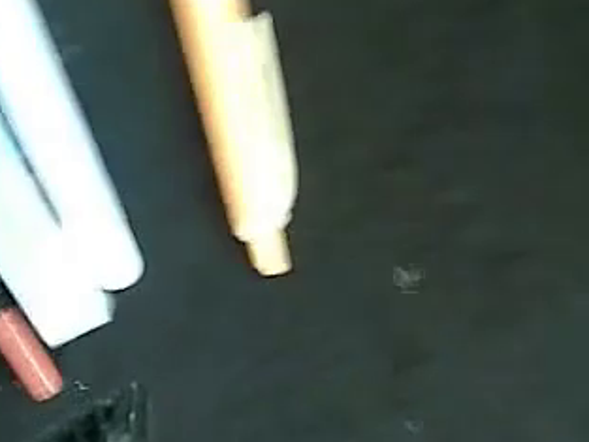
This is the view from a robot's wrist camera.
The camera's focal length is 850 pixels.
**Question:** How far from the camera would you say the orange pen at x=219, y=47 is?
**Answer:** Depth: 194 millimetres.

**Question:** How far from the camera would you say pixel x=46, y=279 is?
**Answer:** Depth: 206 millimetres.

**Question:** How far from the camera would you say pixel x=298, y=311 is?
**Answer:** Depth: 225 millimetres.

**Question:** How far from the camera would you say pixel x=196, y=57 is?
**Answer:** Depth: 196 millimetres.

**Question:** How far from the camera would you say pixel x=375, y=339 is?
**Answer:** Depth: 229 millimetres.

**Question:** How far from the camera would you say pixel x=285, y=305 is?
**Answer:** Depth: 224 millimetres.

